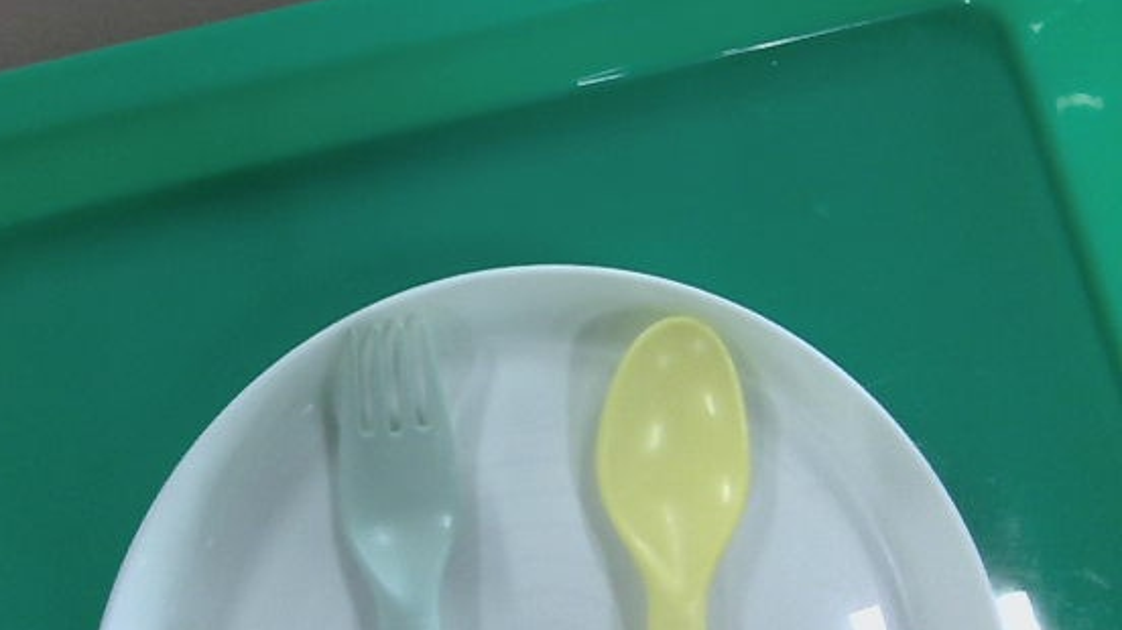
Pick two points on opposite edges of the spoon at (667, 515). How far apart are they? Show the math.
Physical size ~ 2.9 cm
Edges: (608, 515), (742, 515)
Apparent size = 742 - 608 = 134 px
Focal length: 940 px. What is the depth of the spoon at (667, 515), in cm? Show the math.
Depth = focal length * physical size / apparent size = 940 * 2.9 / 134 = 20.3 cm
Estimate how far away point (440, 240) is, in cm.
22.2
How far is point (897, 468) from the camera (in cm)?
19.9
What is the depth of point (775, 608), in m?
0.205
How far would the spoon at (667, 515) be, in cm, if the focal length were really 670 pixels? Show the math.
Depth = focal length * physical size / apparent size = 670 * 2.9 / 134 = 14.5 cm
